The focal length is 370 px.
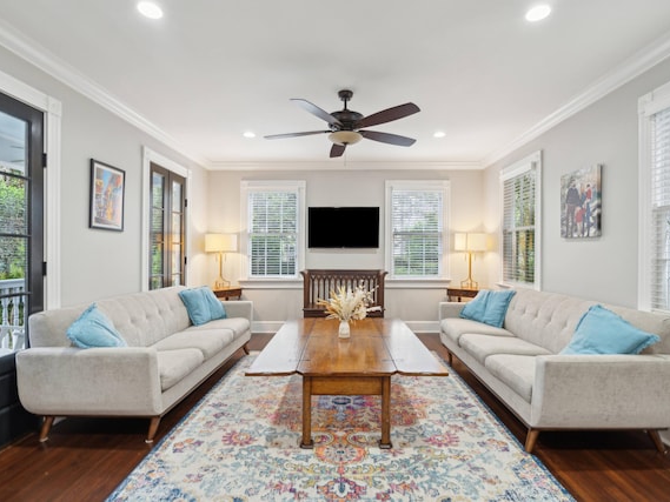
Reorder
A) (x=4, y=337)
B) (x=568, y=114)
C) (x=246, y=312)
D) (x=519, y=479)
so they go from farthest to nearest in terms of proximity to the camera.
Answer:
(x=246, y=312) > (x=568, y=114) > (x=4, y=337) > (x=519, y=479)

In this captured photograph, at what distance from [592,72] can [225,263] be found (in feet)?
16.5

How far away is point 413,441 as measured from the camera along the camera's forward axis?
241cm

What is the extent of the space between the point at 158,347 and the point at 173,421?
704 millimetres

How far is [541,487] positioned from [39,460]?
9.47 feet

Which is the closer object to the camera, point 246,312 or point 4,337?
point 4,337

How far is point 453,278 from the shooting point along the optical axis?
18.6 feet

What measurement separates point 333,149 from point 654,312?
289cm

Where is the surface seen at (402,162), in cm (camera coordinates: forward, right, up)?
(559, 102, 135)

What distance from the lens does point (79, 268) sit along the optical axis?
3.03 metres

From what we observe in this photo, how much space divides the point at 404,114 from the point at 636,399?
2.37m

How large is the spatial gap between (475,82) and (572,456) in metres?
2.77

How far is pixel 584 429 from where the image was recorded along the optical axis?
2.24 metres

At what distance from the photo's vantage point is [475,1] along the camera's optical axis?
202 centimetres

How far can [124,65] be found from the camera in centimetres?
275

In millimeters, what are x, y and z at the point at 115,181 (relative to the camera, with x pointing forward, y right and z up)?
(3498, -2094, 664)

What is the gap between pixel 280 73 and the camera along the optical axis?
9.32ft

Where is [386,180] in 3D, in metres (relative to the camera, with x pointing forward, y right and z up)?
(5.65, 0.80, 1.09)

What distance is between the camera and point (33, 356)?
7.65 ft

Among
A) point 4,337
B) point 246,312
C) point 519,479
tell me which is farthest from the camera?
point 246,312

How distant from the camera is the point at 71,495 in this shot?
1.88m

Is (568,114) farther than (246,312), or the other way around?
(246,312)

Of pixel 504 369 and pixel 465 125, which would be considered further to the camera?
pixel 465 125
